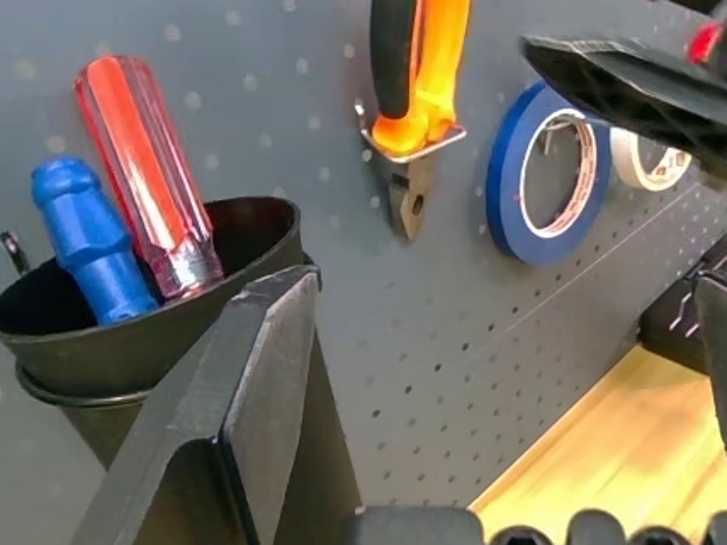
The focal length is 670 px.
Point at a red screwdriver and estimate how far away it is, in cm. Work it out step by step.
Location: (140, 179)
Endpoints: (115, 189), (186, 161)
Size in the image = √((186 - 115)² + (189 - 161)²) = 76 px
Real size ≈ 2.2 cm
Distance from the camera = focal length × real size / size in the image = 670 × 2.2 / 76 = 19.4 cm
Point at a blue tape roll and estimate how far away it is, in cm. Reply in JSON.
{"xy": [547, 175], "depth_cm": 42.7}
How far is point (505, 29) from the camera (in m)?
0.361
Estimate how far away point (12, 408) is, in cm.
23.2
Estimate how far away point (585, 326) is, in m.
0.524
